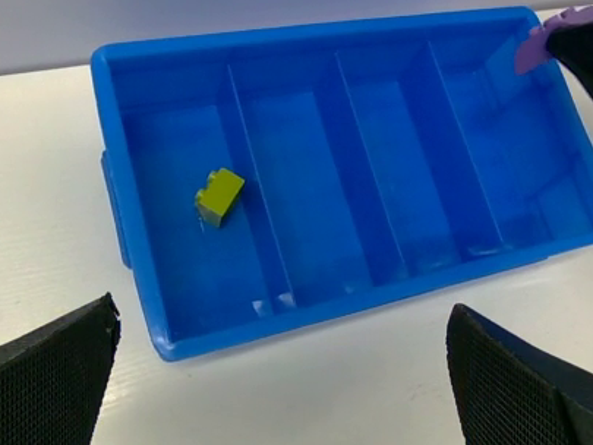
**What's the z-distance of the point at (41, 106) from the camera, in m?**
0.427 m

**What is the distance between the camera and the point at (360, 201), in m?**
0.435 m

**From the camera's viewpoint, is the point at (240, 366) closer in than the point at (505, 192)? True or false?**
True

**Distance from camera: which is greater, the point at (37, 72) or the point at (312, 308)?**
The point at (37, 72)

